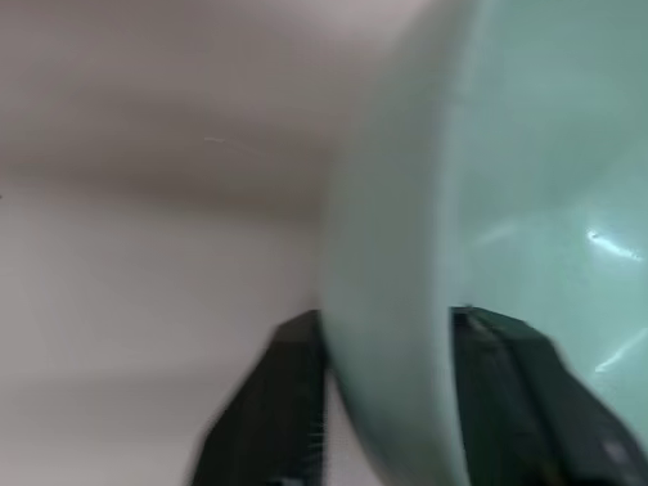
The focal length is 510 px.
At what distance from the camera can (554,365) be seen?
0.213ft

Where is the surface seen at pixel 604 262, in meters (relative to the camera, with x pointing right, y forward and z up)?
(0.080, 0.141, -0.006)

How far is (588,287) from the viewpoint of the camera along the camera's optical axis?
0.461 ft

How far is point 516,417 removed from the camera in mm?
60

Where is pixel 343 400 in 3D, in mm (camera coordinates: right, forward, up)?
(3, 80, -25)

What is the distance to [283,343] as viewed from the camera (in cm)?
7.1

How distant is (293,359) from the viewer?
2.68 inches

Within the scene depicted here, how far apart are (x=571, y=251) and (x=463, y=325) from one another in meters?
0.09

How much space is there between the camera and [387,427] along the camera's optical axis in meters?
0.07

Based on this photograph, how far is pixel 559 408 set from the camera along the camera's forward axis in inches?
2.37

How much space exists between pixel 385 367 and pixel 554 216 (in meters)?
0.09

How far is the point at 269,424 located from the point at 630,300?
0.12 metres

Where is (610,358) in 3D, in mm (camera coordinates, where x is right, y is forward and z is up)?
(82, 141, -33)

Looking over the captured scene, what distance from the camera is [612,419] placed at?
0.200ft

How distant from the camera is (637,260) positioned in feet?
0.45
